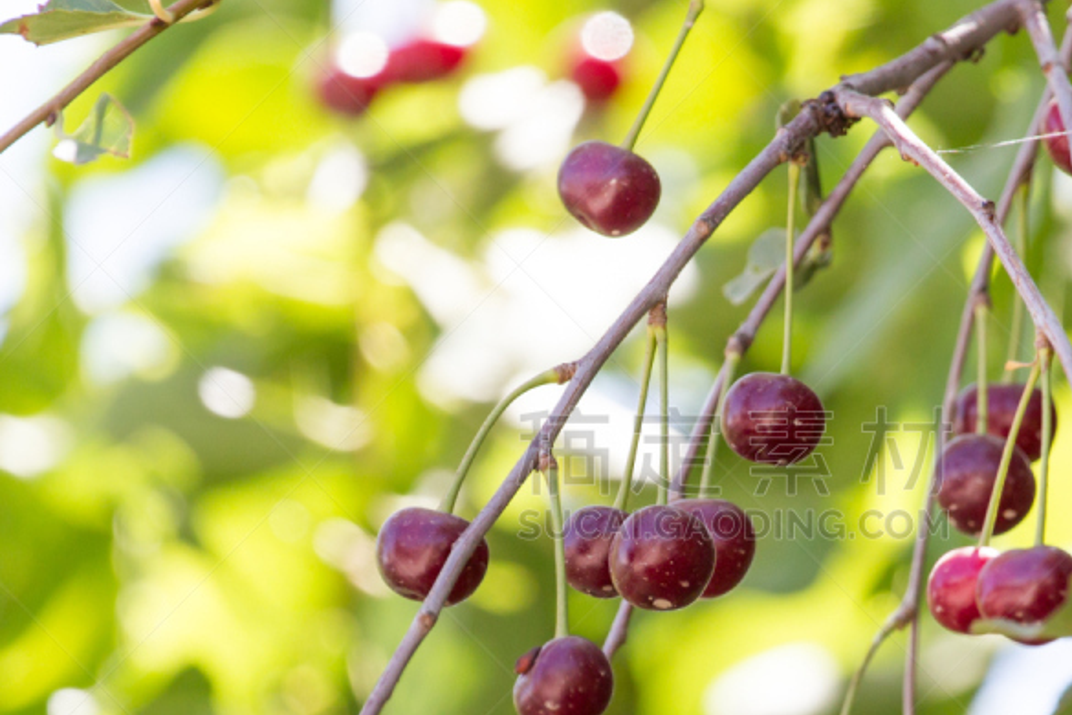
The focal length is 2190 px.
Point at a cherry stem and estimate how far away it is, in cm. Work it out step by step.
Location: (790, 268)
Edge pixels: (787, 374), (794, 162)
Apparent size = sqrt((794 - 787)**2 + (374 - 162)**2) = 212 px
Physical size ~ 3.6 cm
Depth = focal length * physical size / apparent size = 2190 * 3.6 / 212 = 37.2 cm
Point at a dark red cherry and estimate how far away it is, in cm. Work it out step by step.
Location: (426, 552)
Edge pixels: (378, 534), (482, 574)
Apparent size = sqrt((482 - 378)**2 + (574 - 534)**2) = 111 px
Physical size ~ 1.9 cm
Depth = focal length * physical size / apparent size = 2190 * 1.9 / 111 = 37.5 cm
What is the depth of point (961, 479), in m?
0.401
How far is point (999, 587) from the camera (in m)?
0.332
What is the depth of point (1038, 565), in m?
0.331
